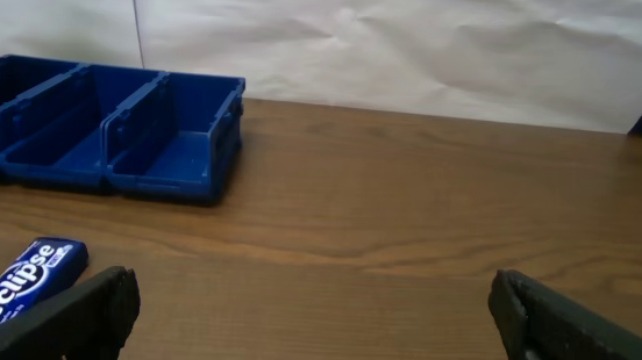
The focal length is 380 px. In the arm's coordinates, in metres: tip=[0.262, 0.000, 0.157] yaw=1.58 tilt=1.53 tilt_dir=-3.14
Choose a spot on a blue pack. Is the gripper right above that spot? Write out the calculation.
Blue pack: at (47, 268)
Going straight down, the gripper lands: below the image
Offset right in the image ≈ -0.179 m
Offset up in the image ≈ 0.112 m
Image right, in the arm's axes = (cos(yaw), sin(yaw)) = (cos(1.58), sin(1.58)) = (-0.009, 1.000)
Image up, in the arm's axes = (-sin(yaw), cos(yaw)) = (-1.000, -0.009)
Move = offset right × image right + offset up × image up = -0.179 × (-0.009, 1.000) + 0.112 × (-1.000, -0.009) = (-0.110, -0.180) m
Goal = tip + move = (0.262, 0.000) + (-0.110, -0.180) = (0.152, -0.180) m
Distance to move = √((-0.110)² + (-0.180)²) = 0.211 m
Lined up (within 0.02 m)? 0.211 ≥ 0.02, so no
